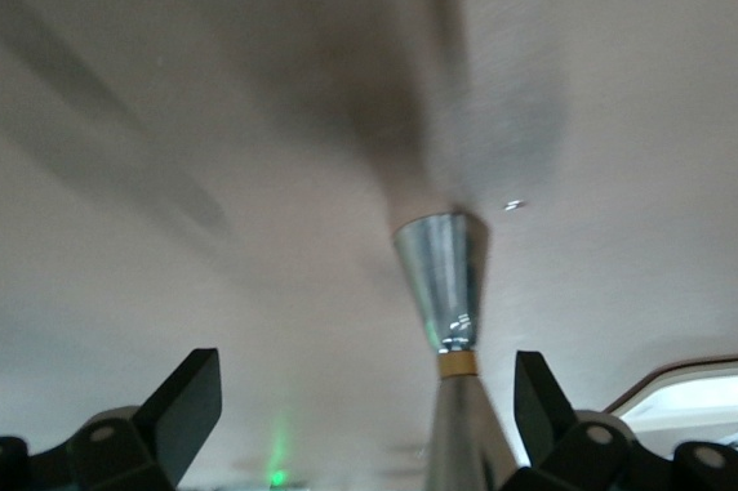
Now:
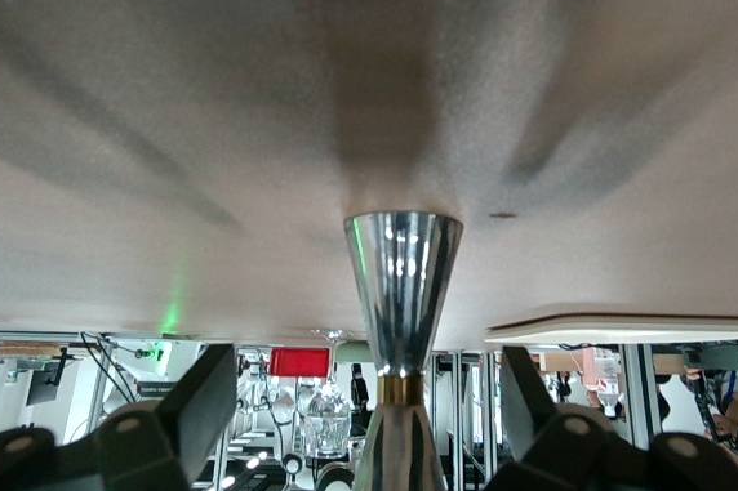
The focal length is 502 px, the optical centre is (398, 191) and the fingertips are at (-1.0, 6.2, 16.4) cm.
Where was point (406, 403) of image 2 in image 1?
[465, 373]
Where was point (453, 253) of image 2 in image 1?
[484, 253]
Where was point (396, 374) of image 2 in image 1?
[451, 350]
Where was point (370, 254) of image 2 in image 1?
[415, 257]
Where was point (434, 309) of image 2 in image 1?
[479, 303]
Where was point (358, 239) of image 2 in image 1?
[403, 248]
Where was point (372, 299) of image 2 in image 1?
[423, 297]
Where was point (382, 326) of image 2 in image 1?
[433, 312]
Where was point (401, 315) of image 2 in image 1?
[444, 297]
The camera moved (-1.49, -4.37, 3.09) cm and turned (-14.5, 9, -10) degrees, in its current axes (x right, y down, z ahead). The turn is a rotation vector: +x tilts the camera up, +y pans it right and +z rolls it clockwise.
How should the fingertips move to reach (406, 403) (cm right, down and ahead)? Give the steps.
In image 1: (465, 373)
Lens distortion: small
With the camera's turn undone = (465, 373) rotated by (14.5, -9, 10) degrees = (364, 240)
Shift in y = 240 - 403 = -163 px
Pixels from centre = 240 - 191 = 49 px
Depth = (focal length * move down - pixels from centre * move ahead) / shift = (502 * (-4.37) - 49 * 3.09) / (-163) = (-2193.74 - 151.41) / (-163) = -2345.15 / (-163) = 14.4 cm
Right of the camera = (x - centre x) * depth / focal length = (406 - 398) * 14.4 / 502 = 0.2 cm
Down from the camera = (y - centre y) * depth / focal length = (403 - 191) * 14.4 / 502 = 6.1 cm
Offset = (right, down, depth) - fingertips = (0.2, 6.1, 14.4) - (-1.0, 6.2, 16.4) = (1.2, -0.1, -2.0) cm
Is that point where the fingertips would close? yes
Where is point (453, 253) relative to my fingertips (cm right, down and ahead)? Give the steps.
In image 1: (484, 253)
Lens distortion: small
With the camera's turn undone = (484, 253) rotated by (14.5, -9, 10) degrees = (403, 133)
Shift in y = 133 - 253 = -120 px
Pixels from centre = 133 - 191 = -58 px
Depth = (focal length * move down - pixels from centre * move ahead) / shift = (502 * (-4.37) - (-58) * 3.09) / (-120) = (-2193.74 - (-179.22)) / (-120) = -2014.52 / (-120) = 16.8 cm
Right of the camera = (x - centre x) * depth / focal length = (453 - 398) * 16.8 / 502 = 1.8 cm
Down from the camera = (y - centre y) * depth / focal length = (253 - 191) * 16.8 / 502 = 2.1 cm
Offset = (right, down, depth) - fingertips = (1.8, 2.1, 16.8) - (-1.0, 6.2, 16.4) = (2.8, -4.1, 0.4) cm
Is that point where the fingertips would close? no
